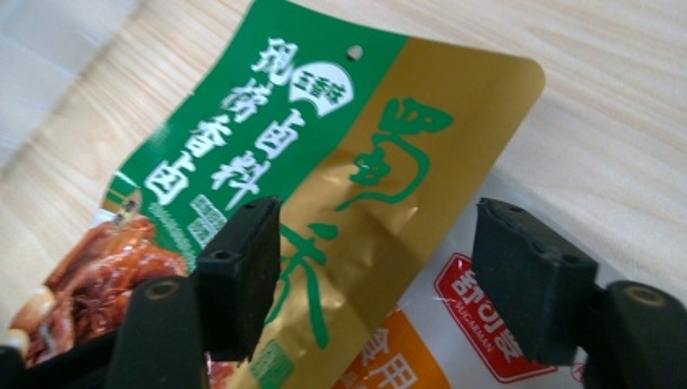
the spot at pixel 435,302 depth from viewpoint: 12.1 centimetres
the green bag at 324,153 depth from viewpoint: 13.9 centimetres
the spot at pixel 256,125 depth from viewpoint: 16.4 centimetres
